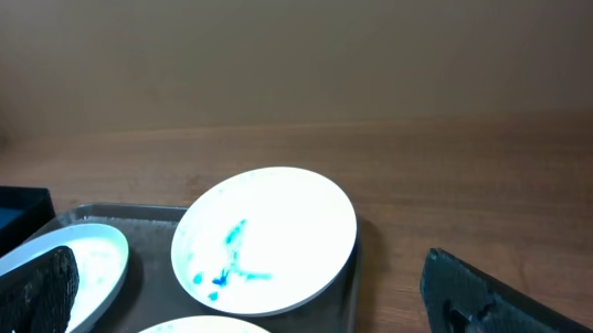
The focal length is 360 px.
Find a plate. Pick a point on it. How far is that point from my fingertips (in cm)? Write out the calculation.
Where the fingertips would meet: at (248, 264), depth: about 9.5 cm
Plate: at (264, 240), depth: about 36.6 cm
Forward = object depth - fingertip depth = 36.6 - 9.5 = 27.1 cm
Right of the fingertips: about 1.5 cm
Down from the fingertips: about 7.5 cm
Straight-line distance = sqrt(forward^2 + right^2 + down^2) = sqrt(27.1^2 + 1.5^2 + 7.5^2) = 28.2 cm
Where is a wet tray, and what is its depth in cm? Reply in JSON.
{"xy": [154, 301], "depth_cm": 33.6}
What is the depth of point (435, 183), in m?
0.417
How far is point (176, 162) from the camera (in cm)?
60.7
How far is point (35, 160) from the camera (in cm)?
75.9
